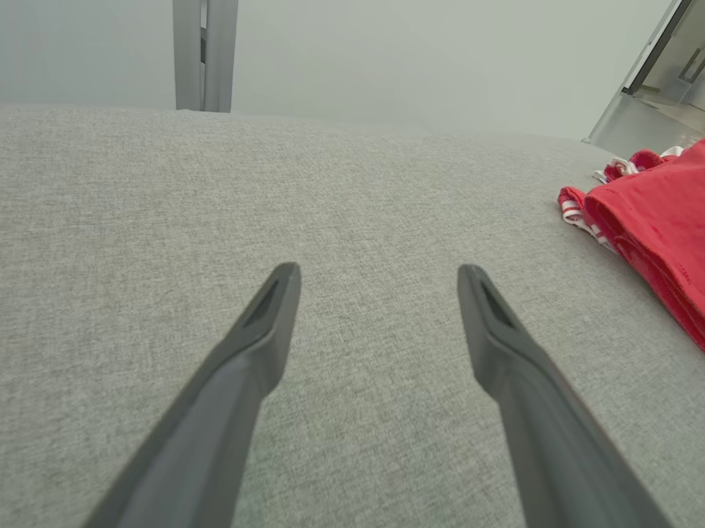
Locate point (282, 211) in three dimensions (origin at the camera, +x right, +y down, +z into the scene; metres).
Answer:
(-0.036, -0.028, 0.205)

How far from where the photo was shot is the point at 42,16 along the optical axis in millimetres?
425

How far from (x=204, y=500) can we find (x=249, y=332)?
31 mm

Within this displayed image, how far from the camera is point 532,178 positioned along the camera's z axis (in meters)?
0.332

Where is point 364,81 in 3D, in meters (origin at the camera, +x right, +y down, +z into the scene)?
(0.022, -0.309, 0.648)

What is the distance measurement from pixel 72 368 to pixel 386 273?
0.125 meters

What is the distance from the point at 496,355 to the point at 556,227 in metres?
0.226

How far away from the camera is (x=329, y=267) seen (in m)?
0.181

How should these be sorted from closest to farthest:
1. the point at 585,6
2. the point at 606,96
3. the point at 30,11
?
the point at 30,11 → the point at 585,6 → the point at 606,96

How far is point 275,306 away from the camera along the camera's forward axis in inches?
3.49

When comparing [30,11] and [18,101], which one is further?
[18,101]

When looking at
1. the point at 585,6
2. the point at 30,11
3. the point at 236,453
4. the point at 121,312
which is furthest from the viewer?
the point at 585,6

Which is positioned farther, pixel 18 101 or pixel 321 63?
pixel 321 63

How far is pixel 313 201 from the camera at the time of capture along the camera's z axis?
0.218 metres

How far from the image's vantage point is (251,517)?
10.5 centimetres

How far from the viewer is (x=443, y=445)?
5.17 inches

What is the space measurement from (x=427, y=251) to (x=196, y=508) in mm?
167

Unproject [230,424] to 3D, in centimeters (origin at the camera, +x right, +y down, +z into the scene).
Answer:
(-2.1, 2.8, 6.9)

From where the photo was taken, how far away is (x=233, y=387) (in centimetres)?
7.2

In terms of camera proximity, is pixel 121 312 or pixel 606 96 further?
pixel 606 96

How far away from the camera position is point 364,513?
11.2cm

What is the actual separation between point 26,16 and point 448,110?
2.146ft

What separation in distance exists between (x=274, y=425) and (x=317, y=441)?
14 mm
